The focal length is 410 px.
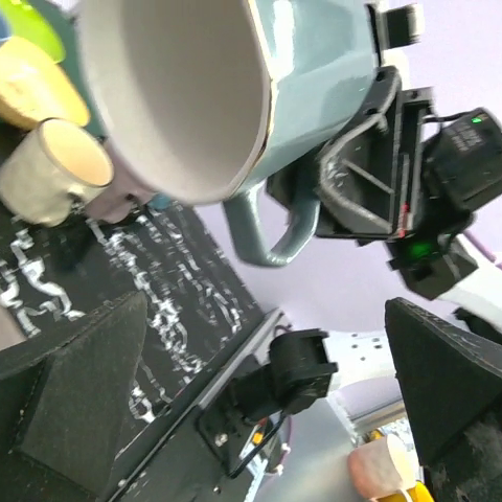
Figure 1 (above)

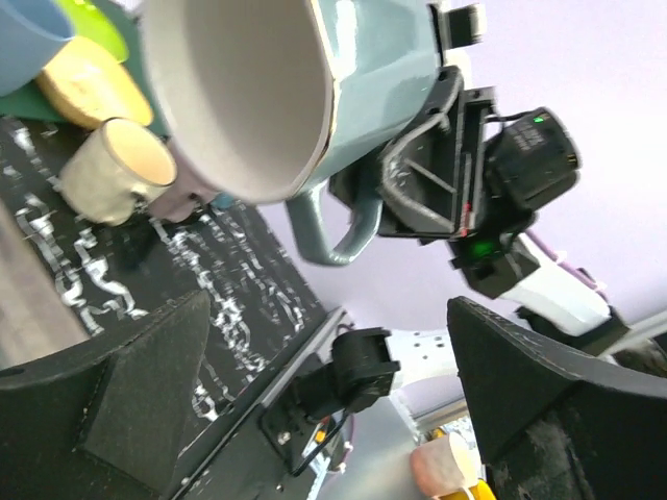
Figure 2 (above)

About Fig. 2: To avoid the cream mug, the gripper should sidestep right.
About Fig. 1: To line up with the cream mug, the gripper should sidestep left.
